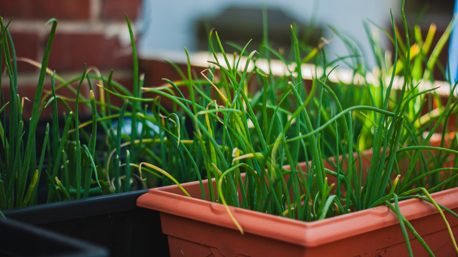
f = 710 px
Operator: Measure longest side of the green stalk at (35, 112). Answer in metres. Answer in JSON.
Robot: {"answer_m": 0.22}
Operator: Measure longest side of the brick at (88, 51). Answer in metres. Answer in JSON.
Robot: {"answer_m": 0.21}
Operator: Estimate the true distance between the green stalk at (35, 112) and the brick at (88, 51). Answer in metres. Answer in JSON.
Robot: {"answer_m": 0.84}
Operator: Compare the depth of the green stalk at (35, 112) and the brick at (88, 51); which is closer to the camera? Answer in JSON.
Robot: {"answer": "green stalk"}
